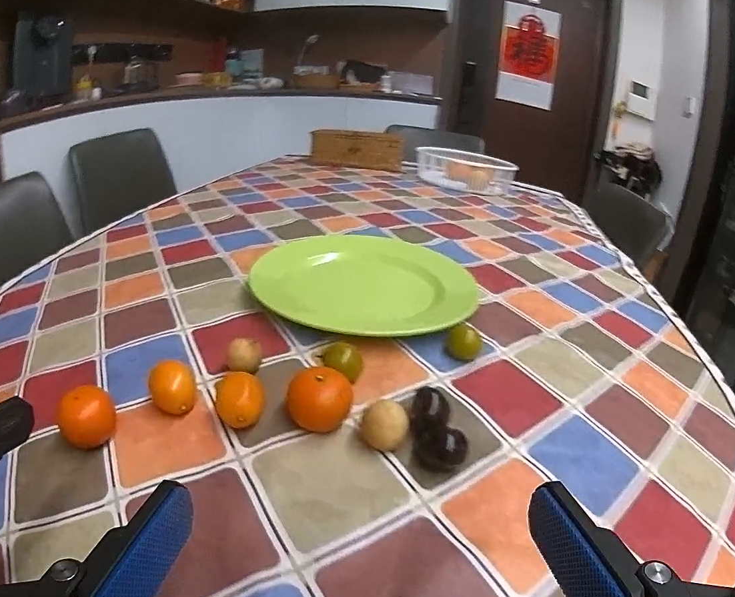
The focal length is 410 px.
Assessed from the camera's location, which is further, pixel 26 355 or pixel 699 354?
pixel 699 354

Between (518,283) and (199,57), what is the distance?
2.303 meters

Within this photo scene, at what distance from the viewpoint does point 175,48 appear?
5.578 feet

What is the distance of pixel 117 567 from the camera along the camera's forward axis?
0.058 metres

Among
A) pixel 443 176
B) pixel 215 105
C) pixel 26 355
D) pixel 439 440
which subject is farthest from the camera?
pixel 215 105

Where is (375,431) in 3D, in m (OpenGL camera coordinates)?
(0.005, -0.073, -0.218)

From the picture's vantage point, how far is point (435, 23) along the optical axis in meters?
1.902

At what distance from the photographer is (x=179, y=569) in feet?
0.470

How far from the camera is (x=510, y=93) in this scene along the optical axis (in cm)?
216.9

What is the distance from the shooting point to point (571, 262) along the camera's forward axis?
577 mm

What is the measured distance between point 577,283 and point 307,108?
191.2cm

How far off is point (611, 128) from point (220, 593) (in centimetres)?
259.5

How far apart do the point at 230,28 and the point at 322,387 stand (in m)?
2.642

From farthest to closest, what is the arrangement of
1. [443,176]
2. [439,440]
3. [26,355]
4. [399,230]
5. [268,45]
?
[268,45]
[443,176]
[399,230]
[26,355]
[439,440]

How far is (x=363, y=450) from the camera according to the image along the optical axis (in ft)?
0.735

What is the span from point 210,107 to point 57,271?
137.9 centimetres

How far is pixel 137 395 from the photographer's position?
0.805 ft

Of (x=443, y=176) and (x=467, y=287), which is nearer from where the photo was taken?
(x=467, y=287)

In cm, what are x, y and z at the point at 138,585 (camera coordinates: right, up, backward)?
(-5.1, -6.0, -6.3)

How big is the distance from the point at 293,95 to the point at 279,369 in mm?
2090

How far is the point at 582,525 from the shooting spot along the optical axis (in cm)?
7.5

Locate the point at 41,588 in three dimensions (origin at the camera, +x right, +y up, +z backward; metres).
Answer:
(-0.063, -0.052, -0.044)
